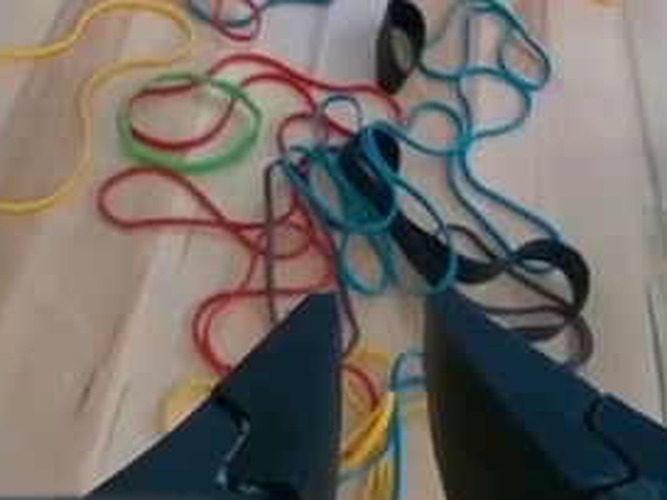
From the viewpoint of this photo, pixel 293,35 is 39.8 centimeters away.
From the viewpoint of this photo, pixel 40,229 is 30.2 centimeters away.
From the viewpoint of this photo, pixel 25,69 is 33.8 centimeters away.
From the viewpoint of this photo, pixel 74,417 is 27.0 centimeters away.
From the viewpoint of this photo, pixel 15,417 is 26.4 centimeters away.
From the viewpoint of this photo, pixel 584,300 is 35.2 centimeters away.
